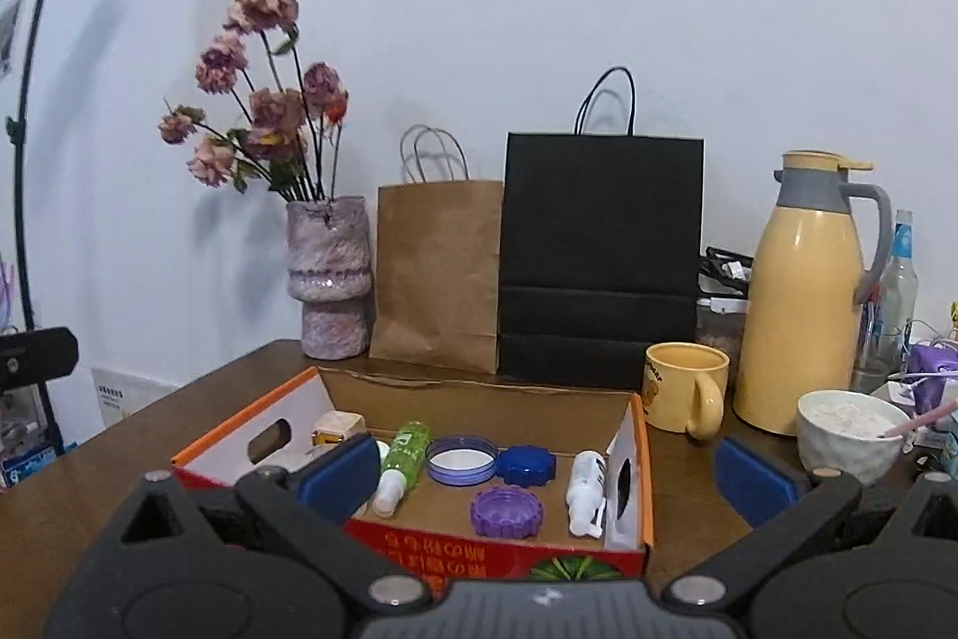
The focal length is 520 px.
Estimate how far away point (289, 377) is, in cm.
66.1
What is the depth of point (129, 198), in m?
0.850
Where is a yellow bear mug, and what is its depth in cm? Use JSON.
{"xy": [684, 375], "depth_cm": 52.4}
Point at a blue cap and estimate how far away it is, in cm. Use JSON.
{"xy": [527, 466], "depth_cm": 43.5}
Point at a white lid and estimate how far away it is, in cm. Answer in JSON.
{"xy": [392, 482], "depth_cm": 38.8}
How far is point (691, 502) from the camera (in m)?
0.411
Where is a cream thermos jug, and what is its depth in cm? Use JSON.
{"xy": [811, 285], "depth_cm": 48.8}
